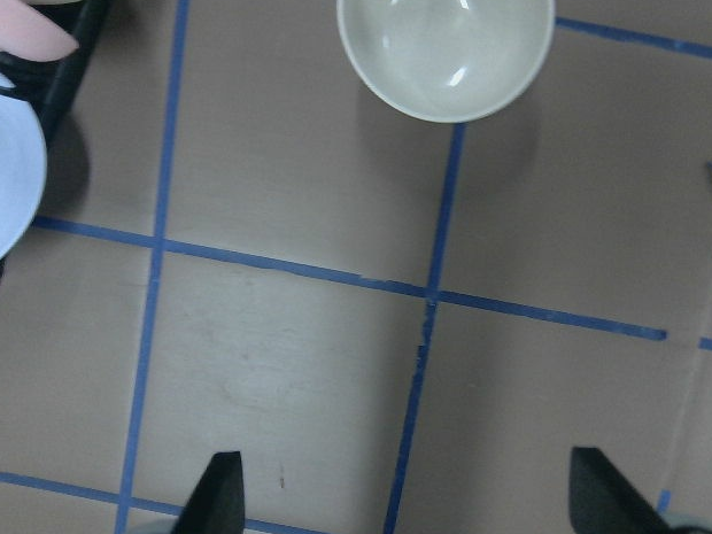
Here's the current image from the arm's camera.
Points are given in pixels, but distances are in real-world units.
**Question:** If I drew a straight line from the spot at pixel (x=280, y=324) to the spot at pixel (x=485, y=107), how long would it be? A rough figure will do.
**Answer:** Between the spot at pixel (x=280, y=324) and the spot at pixel (x=485, y=107), the distance is 24 centimeters.

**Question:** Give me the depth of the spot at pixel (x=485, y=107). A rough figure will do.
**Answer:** The estimated depth of the spot at pixel (x=485, y=107) from the camera is 39 centimeters.

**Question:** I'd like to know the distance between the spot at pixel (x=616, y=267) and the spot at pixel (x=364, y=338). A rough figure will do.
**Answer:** Taking depth into account, the spot at pixel (x=616, y=267) and the spot at pixel (x=364, y=338) are 23 centimeters apart.

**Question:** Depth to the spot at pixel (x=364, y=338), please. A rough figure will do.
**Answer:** The distance from the camera to the spot at pixel (x=364, y=338) is 46 centimeters.

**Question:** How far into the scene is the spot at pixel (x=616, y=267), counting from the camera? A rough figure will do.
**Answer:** Looking through the camera, the spot at pixel (x=616, y=267) is about 46 centimeters away.

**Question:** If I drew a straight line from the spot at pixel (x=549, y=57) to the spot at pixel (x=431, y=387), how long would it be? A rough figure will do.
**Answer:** The distance from the spot at pixel (x=549, y=57) to the spot at pixel (x=431, y=387) is 30 centimeters.

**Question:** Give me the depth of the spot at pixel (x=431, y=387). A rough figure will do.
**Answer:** The picture puts the spot at pixel (x=431, y=387) at a depth of 47 centimeters.

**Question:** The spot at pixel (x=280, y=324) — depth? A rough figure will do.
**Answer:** The spot at pixel (x=280, y=324) has a depth from the camera of 46 centimeters.

